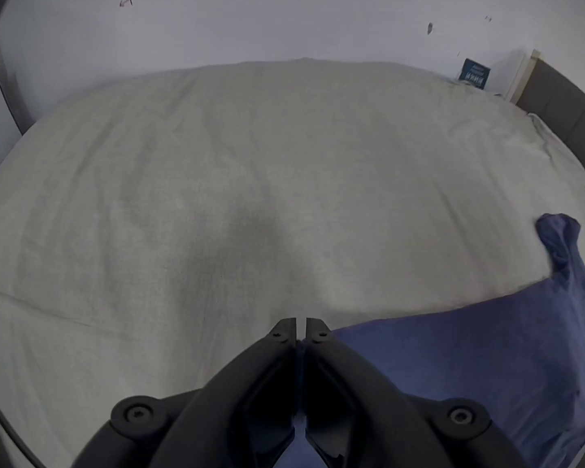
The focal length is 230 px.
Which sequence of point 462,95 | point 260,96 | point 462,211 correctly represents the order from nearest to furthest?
point 462,211 < point 260,96 < point 462,95

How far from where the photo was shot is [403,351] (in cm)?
15.4

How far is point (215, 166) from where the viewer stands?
25.7 centimetres

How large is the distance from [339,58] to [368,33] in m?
0.13

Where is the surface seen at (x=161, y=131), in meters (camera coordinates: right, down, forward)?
(-0.206, -0.155, 0.299)

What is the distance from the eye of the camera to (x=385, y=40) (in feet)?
1.74

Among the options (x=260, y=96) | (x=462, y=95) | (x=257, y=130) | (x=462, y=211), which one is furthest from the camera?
(x=462, y=95)

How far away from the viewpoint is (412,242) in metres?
0.21

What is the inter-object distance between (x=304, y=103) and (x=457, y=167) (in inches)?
11.04

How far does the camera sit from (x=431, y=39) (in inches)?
19.96

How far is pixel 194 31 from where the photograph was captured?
454 millimetres

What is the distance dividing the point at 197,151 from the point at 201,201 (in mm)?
92

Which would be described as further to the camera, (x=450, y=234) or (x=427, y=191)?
(x=427, y=191)

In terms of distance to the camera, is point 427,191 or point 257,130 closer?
point 427,191

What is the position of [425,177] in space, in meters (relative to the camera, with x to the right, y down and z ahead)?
(0.176, -0.073, 0.268)

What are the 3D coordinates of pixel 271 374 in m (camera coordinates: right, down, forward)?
(-0.008, 0.050, 0.072)

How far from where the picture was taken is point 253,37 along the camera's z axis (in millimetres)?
507

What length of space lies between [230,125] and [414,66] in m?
0.75

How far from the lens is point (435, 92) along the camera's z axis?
1.539ft

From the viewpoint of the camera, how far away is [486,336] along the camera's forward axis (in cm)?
15.5

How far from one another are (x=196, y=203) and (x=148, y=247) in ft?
0.22

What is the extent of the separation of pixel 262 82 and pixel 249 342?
1.576 feet

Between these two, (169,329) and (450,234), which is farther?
(450,234)
